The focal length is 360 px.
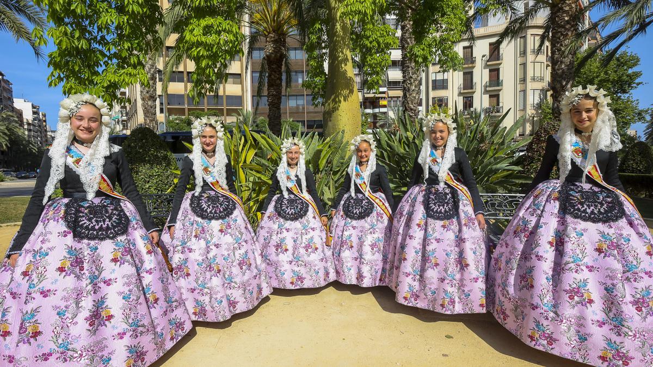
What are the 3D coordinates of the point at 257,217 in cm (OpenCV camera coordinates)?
(-110, 54, 577)

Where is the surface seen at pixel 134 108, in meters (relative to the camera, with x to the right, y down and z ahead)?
(-27.20, -10.62, 51.44)

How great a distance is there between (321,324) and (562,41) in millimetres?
10323

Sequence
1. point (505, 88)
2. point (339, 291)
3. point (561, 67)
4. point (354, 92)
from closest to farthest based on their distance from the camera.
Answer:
1. point (339, 291)
2. point (354, 92)
3. point (561, 67)
4. point (505, 88)

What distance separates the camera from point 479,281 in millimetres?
3504

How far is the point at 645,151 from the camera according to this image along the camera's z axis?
14.0m

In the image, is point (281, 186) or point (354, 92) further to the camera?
point (354, 92)

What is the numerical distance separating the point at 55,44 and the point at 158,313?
4737mm

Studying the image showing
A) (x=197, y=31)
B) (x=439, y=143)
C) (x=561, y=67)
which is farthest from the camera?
(x=561, y=67)

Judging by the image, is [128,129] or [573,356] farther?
[128,129]

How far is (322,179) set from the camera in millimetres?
5559

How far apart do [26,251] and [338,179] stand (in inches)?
161

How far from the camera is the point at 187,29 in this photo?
20.2ft

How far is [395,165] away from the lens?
21.3 ft

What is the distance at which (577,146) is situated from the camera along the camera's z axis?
10.3 feet

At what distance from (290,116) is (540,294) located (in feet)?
149

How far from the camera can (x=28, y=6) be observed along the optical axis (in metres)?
12.5

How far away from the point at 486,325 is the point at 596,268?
1234mm

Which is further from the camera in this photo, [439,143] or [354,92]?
[354,92]

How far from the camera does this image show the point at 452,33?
34.7 feet

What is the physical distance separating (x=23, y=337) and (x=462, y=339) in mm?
3448

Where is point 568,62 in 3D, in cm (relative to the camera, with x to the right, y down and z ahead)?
(653, -326, 980)

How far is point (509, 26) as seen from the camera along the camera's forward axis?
44.7ft
